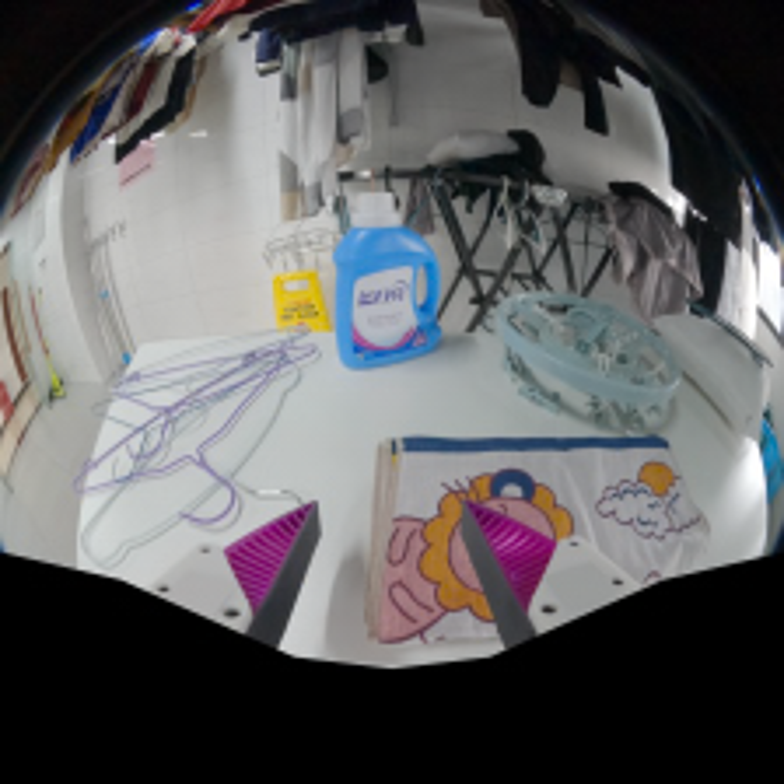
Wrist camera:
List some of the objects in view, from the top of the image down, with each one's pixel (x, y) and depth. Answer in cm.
gray hanging garment: [418, 204], 98.0 cm
black folding drying rack: [488, 285], 140.3 cm
yellow wet floor sign: [295, 295], 130.0 cm
blue detergent bottle: [379, 323], 38.6 cm
light blue plastic basket: [600, 362], 32.4 cm
folded cartoon print cloth: [628, 498], 21.2 cm

